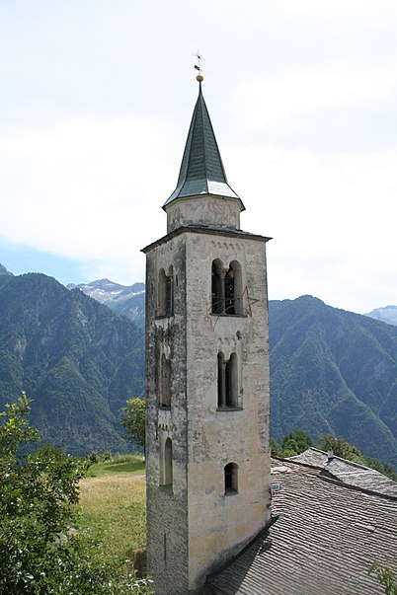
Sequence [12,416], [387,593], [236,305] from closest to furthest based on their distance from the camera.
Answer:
[387,593] < [12,416] < [236,305]

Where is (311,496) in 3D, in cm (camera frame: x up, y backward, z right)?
(-666, -1567, 377)

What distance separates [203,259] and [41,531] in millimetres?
8717

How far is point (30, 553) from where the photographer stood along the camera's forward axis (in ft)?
27.5

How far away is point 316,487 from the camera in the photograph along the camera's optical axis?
1627cm

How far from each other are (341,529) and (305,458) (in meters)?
21.7

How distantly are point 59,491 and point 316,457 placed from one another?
27373mm

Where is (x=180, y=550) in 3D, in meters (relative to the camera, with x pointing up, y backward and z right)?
(-7.57, -14.05, -0.55)

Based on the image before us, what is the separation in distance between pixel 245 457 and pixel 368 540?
13.8 feet

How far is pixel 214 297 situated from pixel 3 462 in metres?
8.02

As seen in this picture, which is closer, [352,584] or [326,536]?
[352,584]

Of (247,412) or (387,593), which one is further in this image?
(247,412)

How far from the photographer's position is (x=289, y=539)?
45.2ft

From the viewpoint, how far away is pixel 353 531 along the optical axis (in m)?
12.9

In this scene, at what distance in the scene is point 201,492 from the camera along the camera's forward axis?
1405cm

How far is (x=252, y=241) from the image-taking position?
15930 millimetres

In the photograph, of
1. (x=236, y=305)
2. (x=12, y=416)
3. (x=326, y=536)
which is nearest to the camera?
(x=12, y=416)

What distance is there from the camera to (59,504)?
10.6 metres

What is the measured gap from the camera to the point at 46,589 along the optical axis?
811cm

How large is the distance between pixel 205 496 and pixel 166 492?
1.60m

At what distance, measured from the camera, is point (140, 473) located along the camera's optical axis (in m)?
42.9

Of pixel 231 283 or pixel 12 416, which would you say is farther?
pixel 231 283

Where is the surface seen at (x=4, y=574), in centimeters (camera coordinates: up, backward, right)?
(-472, -799, -330)
